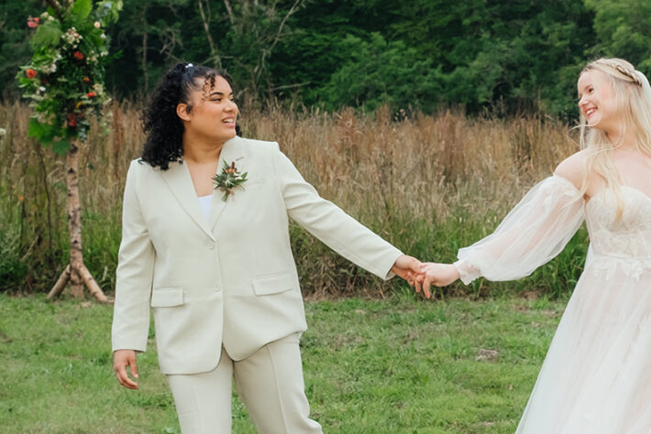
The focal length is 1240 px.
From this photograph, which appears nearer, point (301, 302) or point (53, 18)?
point (301, 302)

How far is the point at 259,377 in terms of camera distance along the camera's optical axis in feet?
15.6

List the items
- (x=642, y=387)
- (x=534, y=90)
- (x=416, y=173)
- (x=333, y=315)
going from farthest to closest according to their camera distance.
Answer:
(x=534, y=90) > (x=416, y=173) > (x=333, y=315) > (x=642, y=387)

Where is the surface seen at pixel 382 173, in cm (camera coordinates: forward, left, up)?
(1194, -55, 42)

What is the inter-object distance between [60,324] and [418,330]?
2814 mm

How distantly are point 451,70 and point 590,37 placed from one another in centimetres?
434

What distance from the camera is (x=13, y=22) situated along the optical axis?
35.5 metres

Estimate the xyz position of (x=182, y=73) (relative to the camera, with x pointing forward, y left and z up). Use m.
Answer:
(4.78, 0.54, 0.55)

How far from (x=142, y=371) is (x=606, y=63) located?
4782mm

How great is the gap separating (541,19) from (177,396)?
2957 centimetres

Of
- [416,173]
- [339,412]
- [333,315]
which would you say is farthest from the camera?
[416,173]

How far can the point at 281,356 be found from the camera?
187 inches

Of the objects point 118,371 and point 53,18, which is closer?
point 118,371

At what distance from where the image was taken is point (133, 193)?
479 cm

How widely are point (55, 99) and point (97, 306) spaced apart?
1789 millimetres

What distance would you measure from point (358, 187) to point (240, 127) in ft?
9.44

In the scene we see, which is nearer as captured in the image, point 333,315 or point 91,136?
point 333,315

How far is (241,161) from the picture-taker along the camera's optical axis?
483 cm

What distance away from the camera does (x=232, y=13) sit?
3549 centimetres

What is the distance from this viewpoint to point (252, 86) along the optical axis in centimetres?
3168

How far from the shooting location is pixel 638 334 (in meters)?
4.48

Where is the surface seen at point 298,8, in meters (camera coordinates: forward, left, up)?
(36.43, 0.77, 6.09)

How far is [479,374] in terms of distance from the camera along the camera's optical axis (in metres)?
8.12
